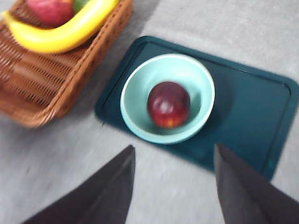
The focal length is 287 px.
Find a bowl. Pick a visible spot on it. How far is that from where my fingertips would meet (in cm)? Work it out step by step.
Where the fingertips would meet: at (175, 153), depth ≈ 12.3 cm
Bowl: at (133, 99), depth ≈ 38.6 cm
Ahead = object depth − fingertip depth = 38.6 − 12.3 = 26.3 cm
Right of the fingertips ≈ -5.5 cm
Down from the fingertips ≈ -1.0 cm
Total distance = √(ahead² + right² + down²) = √(26.3² + (-5.5)² + (-1.0)²) = 26.9 cm
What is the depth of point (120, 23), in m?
0.483
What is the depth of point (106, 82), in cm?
45.9
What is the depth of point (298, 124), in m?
0.375
